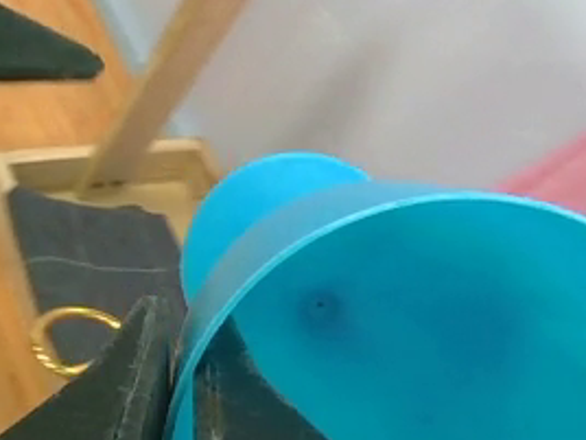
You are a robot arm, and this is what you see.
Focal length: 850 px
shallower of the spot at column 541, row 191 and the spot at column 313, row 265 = The spot at column 313, row 265
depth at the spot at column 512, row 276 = 0.156 m
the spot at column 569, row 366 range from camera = 0.153 m
